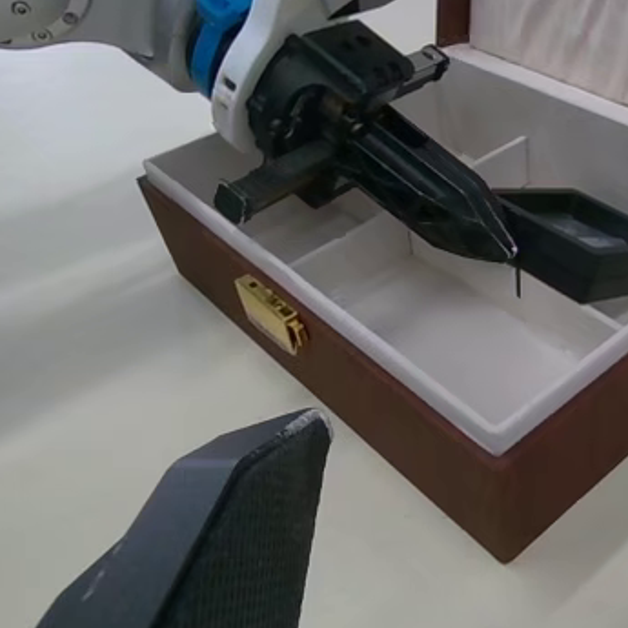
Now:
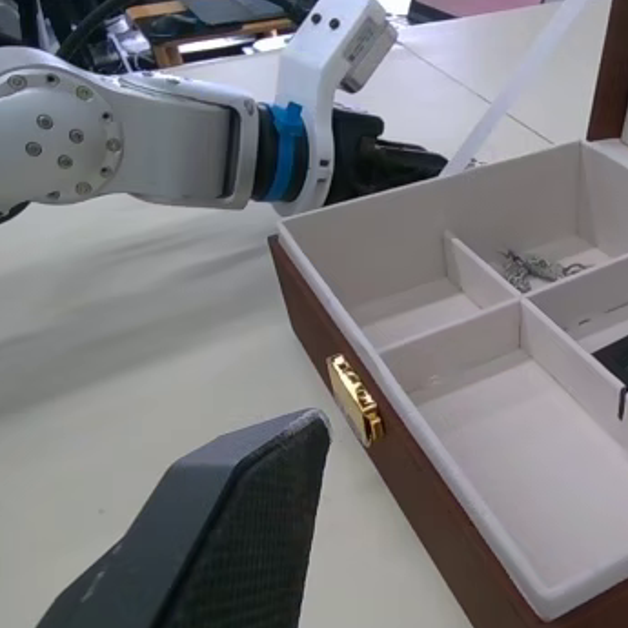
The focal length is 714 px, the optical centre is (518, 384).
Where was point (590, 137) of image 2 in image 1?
[440, 44]
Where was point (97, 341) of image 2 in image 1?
out of view
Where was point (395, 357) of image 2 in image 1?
[303, 270]
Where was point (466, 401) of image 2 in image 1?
[372, 307]
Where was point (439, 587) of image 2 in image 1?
[386, 469]
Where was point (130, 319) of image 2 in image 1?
out of view
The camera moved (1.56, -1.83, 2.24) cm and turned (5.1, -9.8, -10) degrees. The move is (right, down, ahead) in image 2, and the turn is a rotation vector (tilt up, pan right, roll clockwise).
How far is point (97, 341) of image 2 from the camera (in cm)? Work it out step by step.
In image 1: out of view, so can't triangulate
Estimated depth: about 33.9 cm
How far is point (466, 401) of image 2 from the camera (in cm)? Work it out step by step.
In image 1: (372, 307)
Lens distortion: small
Corrected for the turn = (372, 307) rotated by (-5.1, 9.8, 10) degrees = (506, 358)
Disparity in y = 358 - 401 = -43 px
Pixels from centre = 358 - 384 = -26 px
Depth = (focal length * move down - pixels from centre * move ahead) / disparity = (714 * (-1.83) - (-26) * 2.24) / (-43) = (-1306.62 - (-58.24)) / (-43) = -1248.38 / (-43) = 29.0 cm
